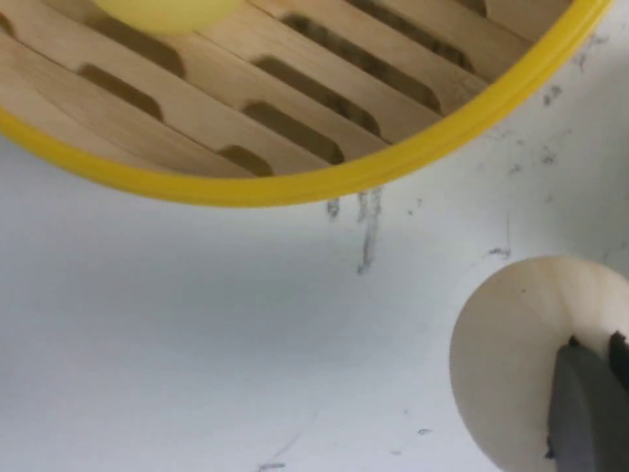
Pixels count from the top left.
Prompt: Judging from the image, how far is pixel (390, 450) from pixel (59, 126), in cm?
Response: 15.2 centimeters

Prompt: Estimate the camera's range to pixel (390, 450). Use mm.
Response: 213 millimeters

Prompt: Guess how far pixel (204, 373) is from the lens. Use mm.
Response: 227 millimeters

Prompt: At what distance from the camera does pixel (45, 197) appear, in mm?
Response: 232 millimeters

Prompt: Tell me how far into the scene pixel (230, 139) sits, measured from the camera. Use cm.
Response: 18.5 centimeters

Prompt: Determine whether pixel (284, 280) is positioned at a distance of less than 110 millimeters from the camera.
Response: no

